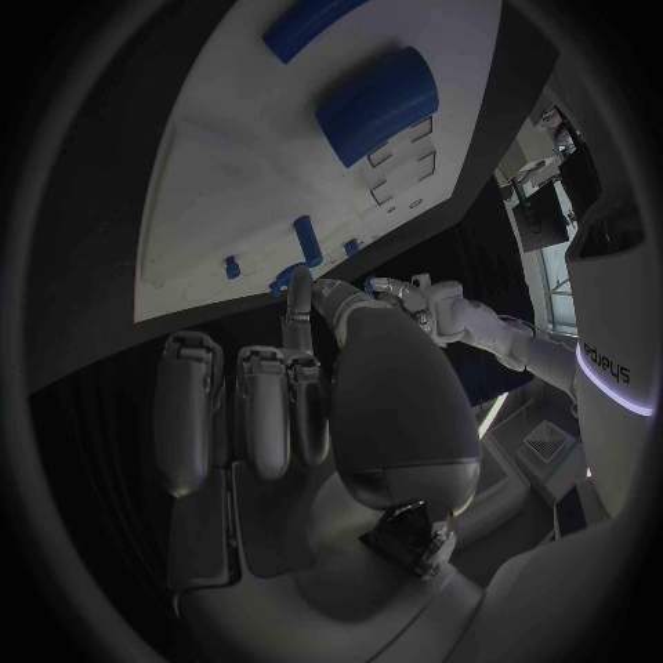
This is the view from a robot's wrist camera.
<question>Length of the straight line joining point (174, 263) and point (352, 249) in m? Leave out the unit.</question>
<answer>0.256</answer>
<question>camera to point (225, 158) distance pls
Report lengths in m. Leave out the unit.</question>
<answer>0.071</answer>
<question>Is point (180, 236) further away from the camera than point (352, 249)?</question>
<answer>no</answer>
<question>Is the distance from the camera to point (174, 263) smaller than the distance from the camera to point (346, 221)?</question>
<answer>yes</answer>
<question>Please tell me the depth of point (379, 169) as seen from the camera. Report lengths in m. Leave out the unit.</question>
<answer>0.129</answer>
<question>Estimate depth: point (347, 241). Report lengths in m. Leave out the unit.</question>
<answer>0.299</answer>
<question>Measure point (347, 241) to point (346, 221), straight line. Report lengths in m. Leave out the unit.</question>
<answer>0.067</answer>
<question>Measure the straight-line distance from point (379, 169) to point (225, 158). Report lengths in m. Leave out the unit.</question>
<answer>0.117</answer>
